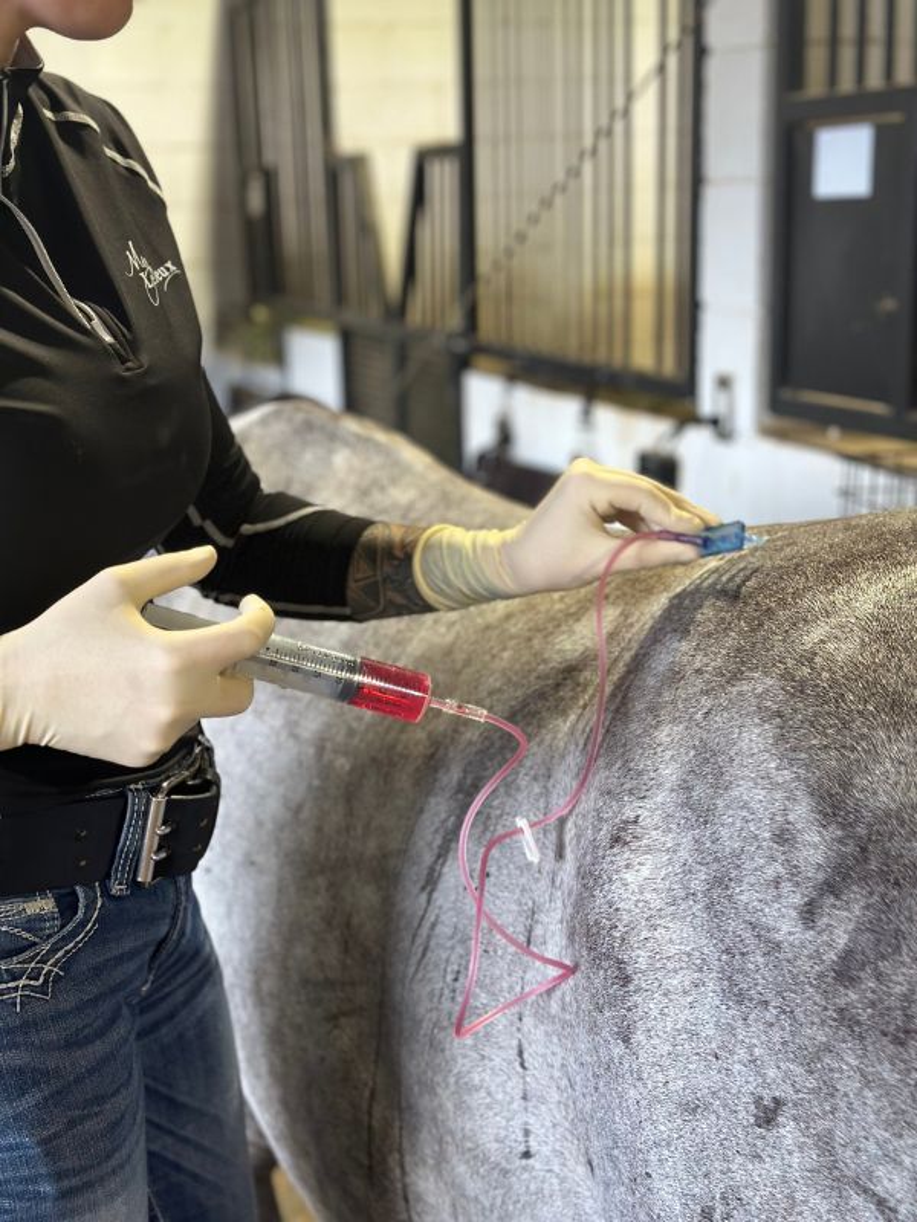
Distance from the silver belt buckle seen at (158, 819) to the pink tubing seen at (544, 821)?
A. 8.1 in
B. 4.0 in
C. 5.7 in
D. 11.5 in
A.
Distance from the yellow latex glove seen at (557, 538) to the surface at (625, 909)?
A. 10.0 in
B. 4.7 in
A.
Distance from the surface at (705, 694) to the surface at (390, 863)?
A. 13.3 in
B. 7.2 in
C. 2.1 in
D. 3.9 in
A.
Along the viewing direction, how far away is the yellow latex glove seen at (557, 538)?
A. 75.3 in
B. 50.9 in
B.
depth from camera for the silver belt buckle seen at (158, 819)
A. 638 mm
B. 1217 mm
B.
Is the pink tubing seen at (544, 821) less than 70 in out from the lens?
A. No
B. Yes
B.
